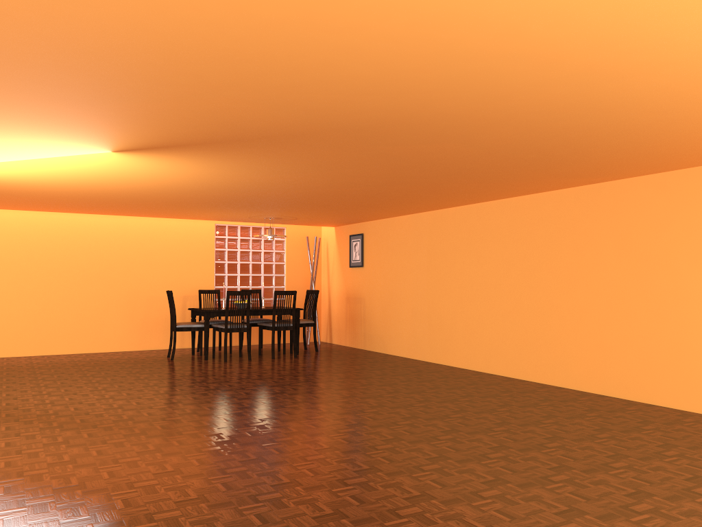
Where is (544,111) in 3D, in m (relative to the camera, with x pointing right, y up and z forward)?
(0.92, 0.72, 2.89)

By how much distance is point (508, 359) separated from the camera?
582cm

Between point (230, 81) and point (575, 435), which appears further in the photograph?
point (575, 435)

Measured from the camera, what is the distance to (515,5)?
1790 mm

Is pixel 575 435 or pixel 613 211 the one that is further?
pixel 613 211

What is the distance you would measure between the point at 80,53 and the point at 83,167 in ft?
7.68

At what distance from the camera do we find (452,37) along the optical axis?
2.02m

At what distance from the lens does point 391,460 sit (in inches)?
121

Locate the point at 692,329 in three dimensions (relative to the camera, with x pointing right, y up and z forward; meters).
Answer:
(2.39, -0.46, 4.26)

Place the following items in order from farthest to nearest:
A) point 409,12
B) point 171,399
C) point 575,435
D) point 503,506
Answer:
point 171,399
point 575,435
point 503,506
point 409,12

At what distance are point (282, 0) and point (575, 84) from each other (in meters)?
1.34

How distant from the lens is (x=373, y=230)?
26.2ft

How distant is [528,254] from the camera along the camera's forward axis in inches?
221

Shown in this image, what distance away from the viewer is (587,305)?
5.04 meters

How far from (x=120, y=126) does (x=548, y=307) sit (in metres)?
3.86

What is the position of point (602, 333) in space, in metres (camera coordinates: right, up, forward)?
(2.03, -0.56, 4.90)

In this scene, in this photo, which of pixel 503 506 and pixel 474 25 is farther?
pixel 503 506

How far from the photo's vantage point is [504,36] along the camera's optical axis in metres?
2.02

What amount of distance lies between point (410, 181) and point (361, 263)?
3.39 metres

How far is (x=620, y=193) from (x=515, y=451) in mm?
2513

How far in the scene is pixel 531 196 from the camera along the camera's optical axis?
5597 mm

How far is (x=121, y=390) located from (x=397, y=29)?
4.13m

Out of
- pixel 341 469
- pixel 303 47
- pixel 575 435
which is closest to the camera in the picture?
pixel 303 47
